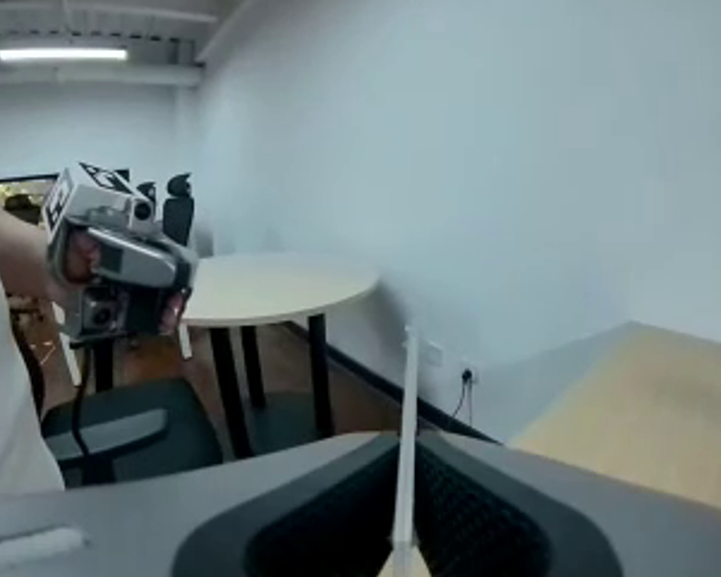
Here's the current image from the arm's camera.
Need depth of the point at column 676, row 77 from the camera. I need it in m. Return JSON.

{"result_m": 0.623}

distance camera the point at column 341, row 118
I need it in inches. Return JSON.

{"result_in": 71.4}

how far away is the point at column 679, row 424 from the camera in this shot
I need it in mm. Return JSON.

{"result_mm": 453}

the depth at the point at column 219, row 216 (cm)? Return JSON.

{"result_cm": 395.0}

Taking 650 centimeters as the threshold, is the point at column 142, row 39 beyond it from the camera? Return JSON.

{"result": false}

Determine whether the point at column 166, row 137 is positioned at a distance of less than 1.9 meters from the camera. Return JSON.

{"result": false}

